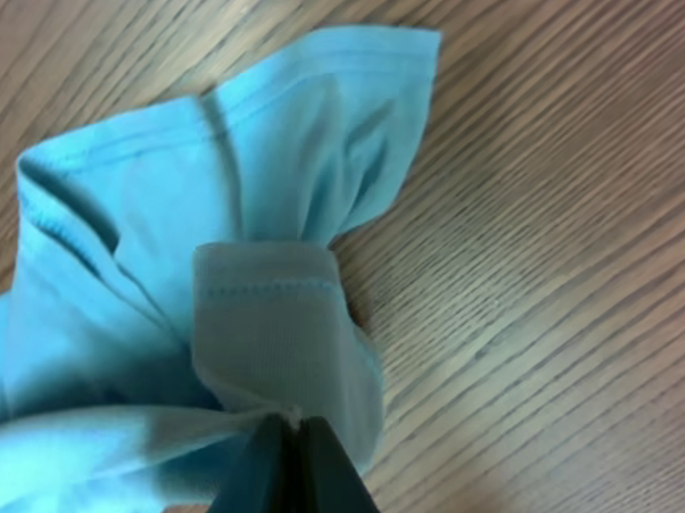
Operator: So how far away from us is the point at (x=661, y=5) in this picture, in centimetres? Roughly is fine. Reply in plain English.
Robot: From the lens, the point at (x=661, y=5) is about 19 cm away.
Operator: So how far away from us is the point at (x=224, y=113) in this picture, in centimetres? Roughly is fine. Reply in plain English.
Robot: From the lens, the point at (x=224, y=113) is about 19 cm away.
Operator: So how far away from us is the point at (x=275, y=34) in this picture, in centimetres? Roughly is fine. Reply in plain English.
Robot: From the lens, the point at (x=275, y=34) is about 18 cm away.
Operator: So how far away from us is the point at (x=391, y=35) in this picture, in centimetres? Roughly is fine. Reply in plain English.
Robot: From the lens, the point at (x=391, y=35) is about 18 cm away.
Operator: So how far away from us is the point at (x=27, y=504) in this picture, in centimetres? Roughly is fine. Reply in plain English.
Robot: From the lens, the point at (x=27, y=504) is about 23 cm away.
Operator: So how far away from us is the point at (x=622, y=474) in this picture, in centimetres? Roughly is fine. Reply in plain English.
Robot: From the lens, the point at (x=622, y=474) is about 26 cm away.
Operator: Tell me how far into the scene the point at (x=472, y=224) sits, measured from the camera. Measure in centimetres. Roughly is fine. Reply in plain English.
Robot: The point at (x=472, y=224) is at a depth of 21 cm.
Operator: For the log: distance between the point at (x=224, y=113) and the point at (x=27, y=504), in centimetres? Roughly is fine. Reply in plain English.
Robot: The point at (x=27, y=504) lies at a distance from the point at (x=224, y=113) of about 21 cm.
